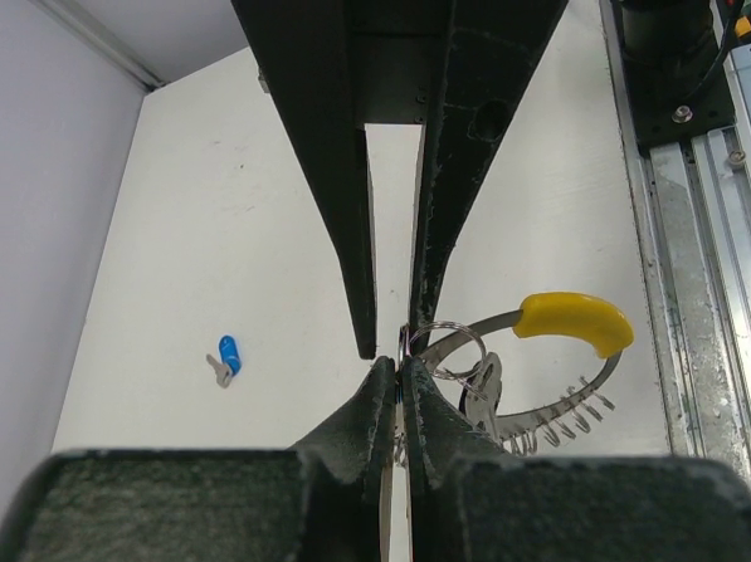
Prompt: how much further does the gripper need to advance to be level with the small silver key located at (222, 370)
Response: 7.9 inches forward.

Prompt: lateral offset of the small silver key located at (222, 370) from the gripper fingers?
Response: Best guess: 7.7 inches left.

